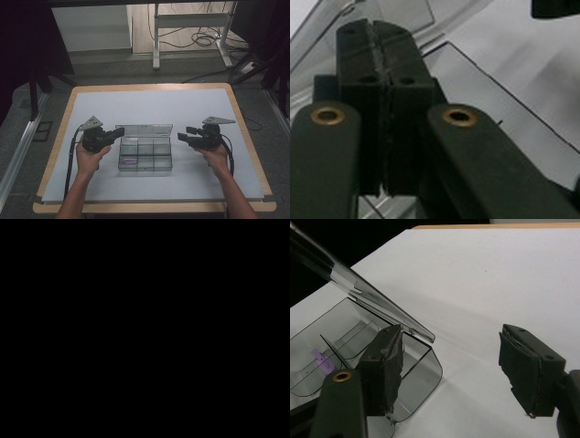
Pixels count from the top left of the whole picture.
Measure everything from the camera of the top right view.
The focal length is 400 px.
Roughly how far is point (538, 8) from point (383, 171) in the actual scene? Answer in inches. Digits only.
8.1
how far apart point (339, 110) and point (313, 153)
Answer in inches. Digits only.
0.6
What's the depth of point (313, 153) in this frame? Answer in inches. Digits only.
2.6
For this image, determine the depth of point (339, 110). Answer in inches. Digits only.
3.1
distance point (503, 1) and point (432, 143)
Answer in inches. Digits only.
15.6
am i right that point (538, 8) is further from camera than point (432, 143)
Yes
